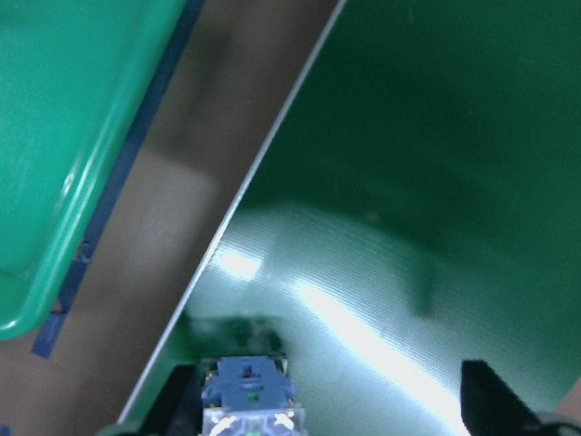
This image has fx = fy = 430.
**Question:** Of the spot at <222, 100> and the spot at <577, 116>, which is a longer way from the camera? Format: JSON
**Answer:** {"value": "spot at <222, 100>"}

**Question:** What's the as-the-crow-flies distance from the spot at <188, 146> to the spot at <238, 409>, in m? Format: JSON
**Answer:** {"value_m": 0.121}

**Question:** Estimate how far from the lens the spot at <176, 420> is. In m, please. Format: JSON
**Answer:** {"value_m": 0.119}

